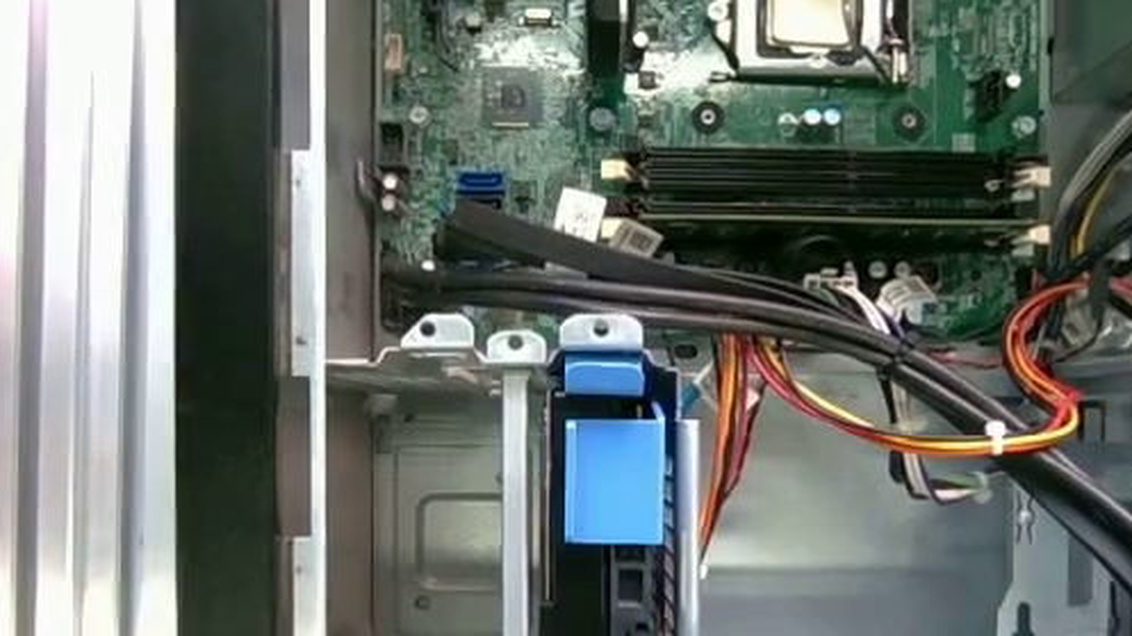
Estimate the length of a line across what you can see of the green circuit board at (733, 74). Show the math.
Actual size ≈ 24.5 cm
Edges: (383, 74), (1039, 74)
Size in the image = 1039 - 383 = 656 px
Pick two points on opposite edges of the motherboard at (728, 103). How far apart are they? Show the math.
Actual size ≈ 24.5 cm
Edges: (380, 97), (1039, 109)
Size in the image = √((1039 - 380)² + (109 - 97)²) = 659 px
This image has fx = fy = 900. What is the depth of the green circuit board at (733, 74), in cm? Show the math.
Depth = focal length × actual size / size in the image = 900 × 24.5 / 656 = 33.6 cm
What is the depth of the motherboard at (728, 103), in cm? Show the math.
Depth = focal length × actual size / size in the image = 900 × 24.5 / 659 = 33.5 cm
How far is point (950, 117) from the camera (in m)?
0.334
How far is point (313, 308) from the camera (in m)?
0.178
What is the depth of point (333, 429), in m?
0.286
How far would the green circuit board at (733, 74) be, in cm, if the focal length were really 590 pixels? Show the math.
Depth = focal length × actual size / size in the image = 590 × 24.5 / 656 = 22.0 cm
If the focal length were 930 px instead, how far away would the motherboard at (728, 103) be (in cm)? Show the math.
Depth = focal length × actual size / size in the image = 930 × 24.5 / 659 = 34.6 cm
